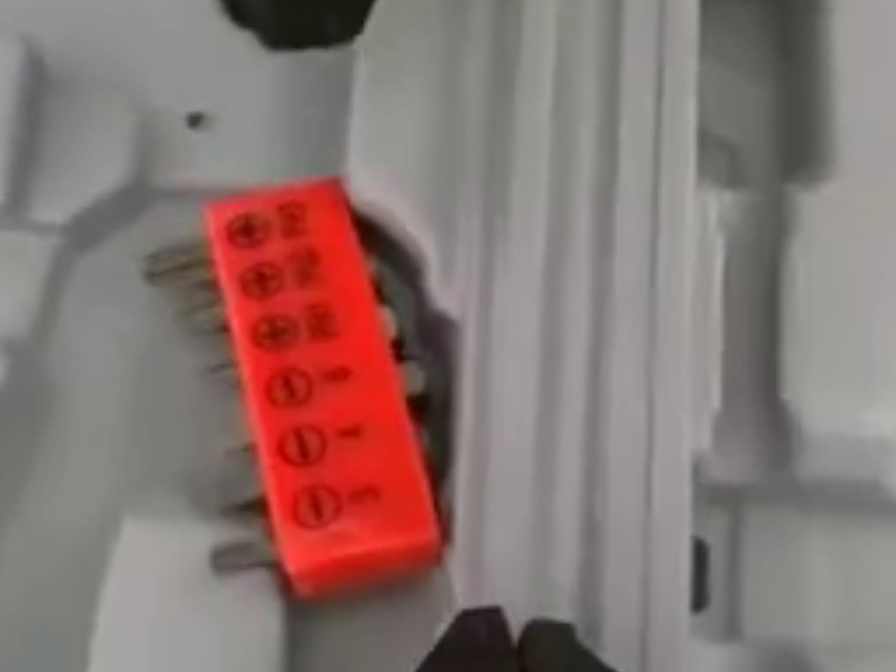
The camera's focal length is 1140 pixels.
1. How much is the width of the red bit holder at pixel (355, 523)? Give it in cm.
About 1.7 centimetres.
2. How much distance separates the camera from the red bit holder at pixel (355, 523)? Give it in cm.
About 12.2 centimetres.
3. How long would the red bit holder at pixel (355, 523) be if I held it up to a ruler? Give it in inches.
About 1.9 inches.
